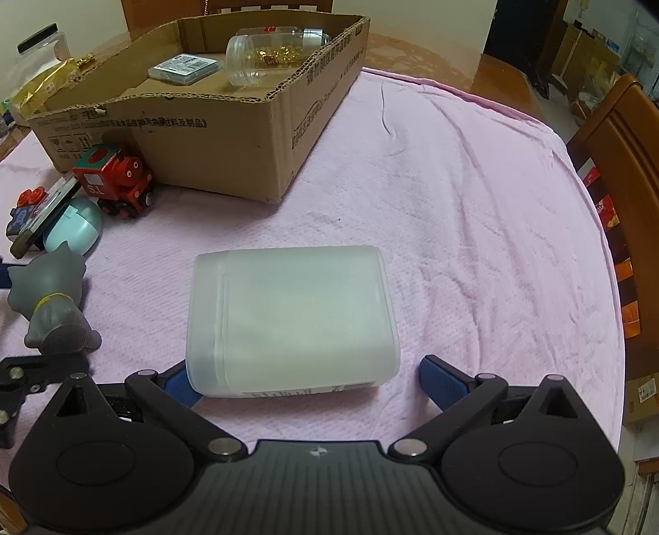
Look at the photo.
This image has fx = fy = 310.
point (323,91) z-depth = 202 millimeters
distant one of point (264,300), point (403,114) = Point (403,114)
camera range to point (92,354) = 141 millimeters
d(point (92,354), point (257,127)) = 158 millimeters
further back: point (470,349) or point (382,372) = Point (470,349)
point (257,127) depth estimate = 143 millimeters
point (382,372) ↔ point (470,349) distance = 75 millimeters
